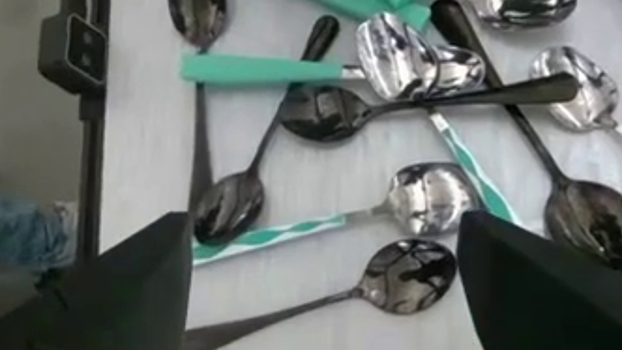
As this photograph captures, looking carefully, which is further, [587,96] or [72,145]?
[72,145]

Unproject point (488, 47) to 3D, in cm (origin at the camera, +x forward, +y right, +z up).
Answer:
(37.5, 10.8, 7.8)

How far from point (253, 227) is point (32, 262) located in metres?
0.979

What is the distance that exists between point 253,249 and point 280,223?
2.4 cm

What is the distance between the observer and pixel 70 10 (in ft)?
1.388

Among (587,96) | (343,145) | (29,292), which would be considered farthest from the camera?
(29,292)

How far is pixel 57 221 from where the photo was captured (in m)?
1.219

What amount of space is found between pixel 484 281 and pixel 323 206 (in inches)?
10.87

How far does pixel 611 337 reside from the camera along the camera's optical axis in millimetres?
71

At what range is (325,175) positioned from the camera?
1.243 feet

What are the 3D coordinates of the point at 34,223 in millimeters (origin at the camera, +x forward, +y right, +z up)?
(1169, -549, -97)

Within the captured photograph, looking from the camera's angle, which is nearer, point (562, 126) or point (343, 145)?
point (562, 126)

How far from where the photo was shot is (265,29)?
1.371ft

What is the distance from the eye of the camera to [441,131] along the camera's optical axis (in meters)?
0.358

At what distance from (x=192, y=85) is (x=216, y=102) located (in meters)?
0.024

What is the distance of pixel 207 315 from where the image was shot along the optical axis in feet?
1.229

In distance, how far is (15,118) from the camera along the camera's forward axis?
1.503 m

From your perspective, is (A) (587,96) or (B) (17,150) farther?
(B) (17,150)

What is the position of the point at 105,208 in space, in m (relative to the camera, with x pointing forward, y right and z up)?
(0.410, -0.142, -0.023)

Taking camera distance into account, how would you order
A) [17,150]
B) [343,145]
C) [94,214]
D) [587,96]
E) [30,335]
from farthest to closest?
1. [17,150]
2. [94,214]
3. [343,145]
4. [587,96]
5. [30,335]

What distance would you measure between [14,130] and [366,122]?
137.6 centimetres

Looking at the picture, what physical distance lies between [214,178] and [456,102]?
0.523 feet

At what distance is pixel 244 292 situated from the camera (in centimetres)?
37.2
